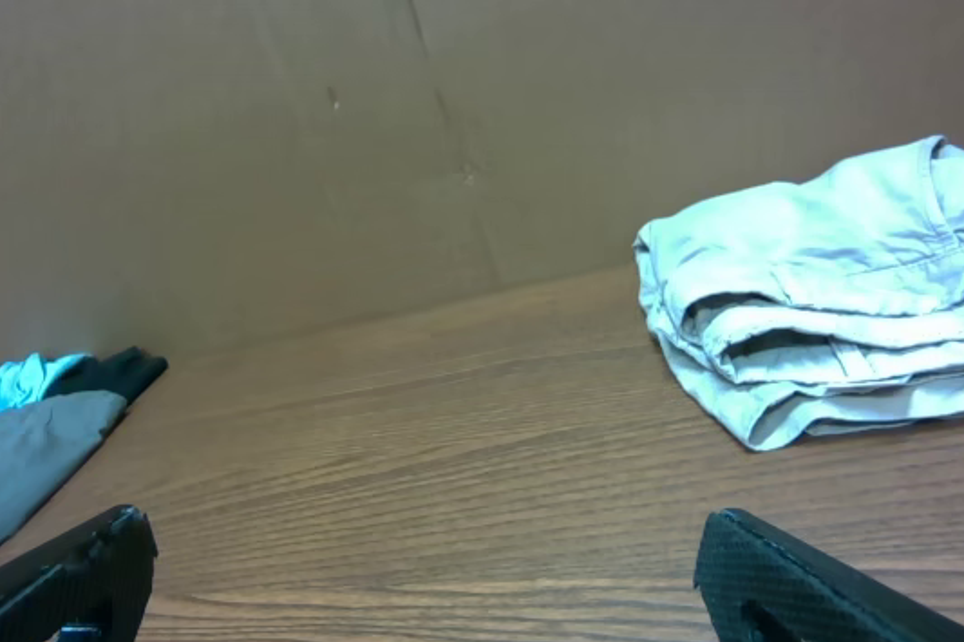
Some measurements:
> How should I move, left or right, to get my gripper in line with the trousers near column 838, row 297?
Hmm, right.
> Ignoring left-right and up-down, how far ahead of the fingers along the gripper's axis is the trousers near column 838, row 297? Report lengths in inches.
Roughly 10.6 in.
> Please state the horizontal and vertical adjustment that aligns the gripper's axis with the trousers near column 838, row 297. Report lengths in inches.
The gripper should go 10.2 in to the right and 2.6 in down.
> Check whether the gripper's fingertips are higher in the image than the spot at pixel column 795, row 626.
Yes.
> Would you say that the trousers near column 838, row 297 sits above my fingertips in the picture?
Yes.
